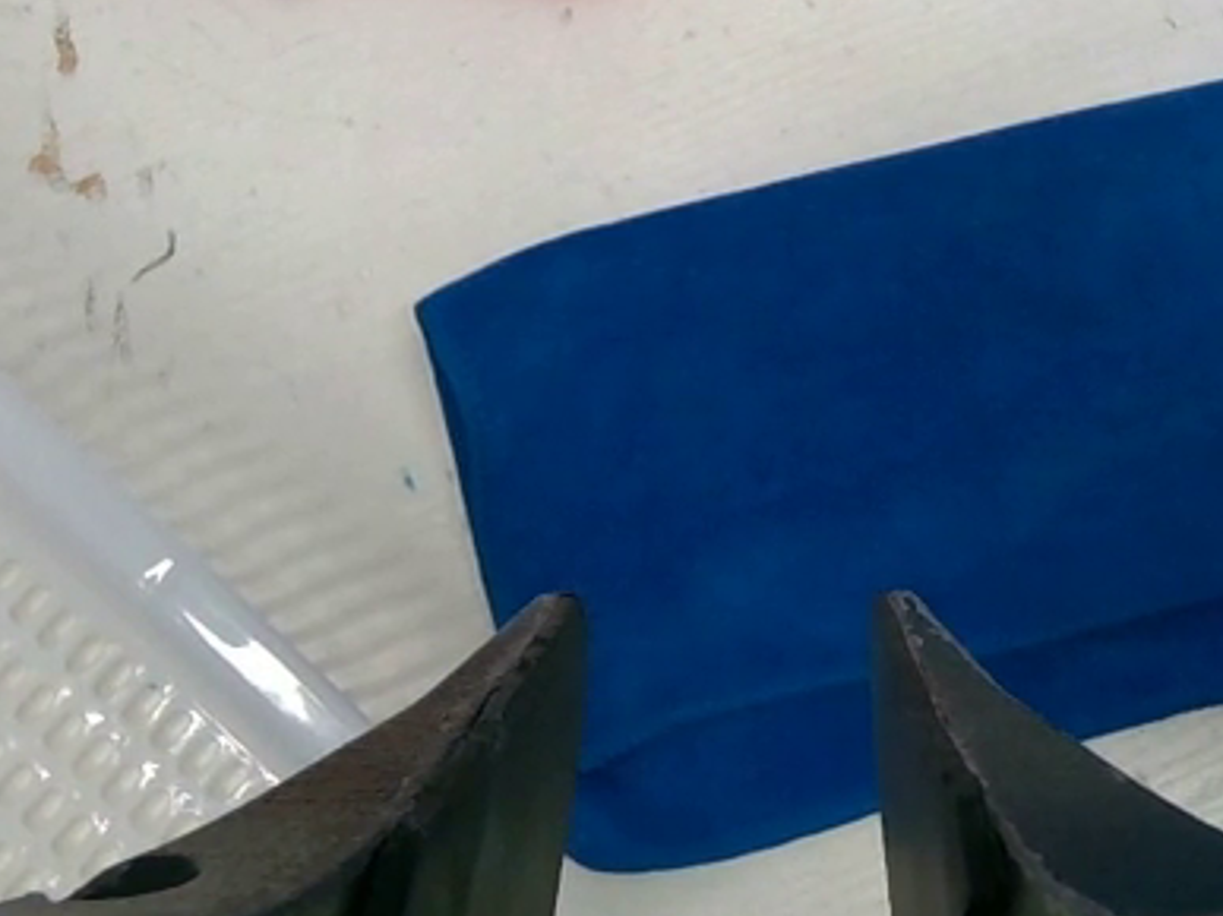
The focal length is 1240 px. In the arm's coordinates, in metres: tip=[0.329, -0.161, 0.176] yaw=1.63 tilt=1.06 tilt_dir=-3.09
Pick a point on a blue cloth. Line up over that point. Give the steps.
Blue cloth: pixel (1082, 377)
Spot straight below the gripper: (743, 645)
Offset right in the picture ~ 0.088 m
Offset up in the picture ~ 0.069 m
Picture right, in the arm's axes = (cos(yaw), sin(yaw)) = (cos(1.63), sin(1.63)) = (-0.059, 0.998)
Picture up, in the arm's axes = (-sin(yaw), cos(yaw)) = (-0.998, -0.059)
Move = offset right * picture right + offset up * picture up = 0.088 * (-0.059, 0.998) + 0.069 * (-0.998, -0.059) = (-0.074, 0.084) m
Target = tip + move = (0.329, -0.161) + (-0.074, 0.084) = (0.255, -0.077) m
Distance to move = sqrt((-0.074)**2 + 0.084**2) = 0.112 m
Lined up already (within 0.02 m)? 0.112 >= 0.02, so no
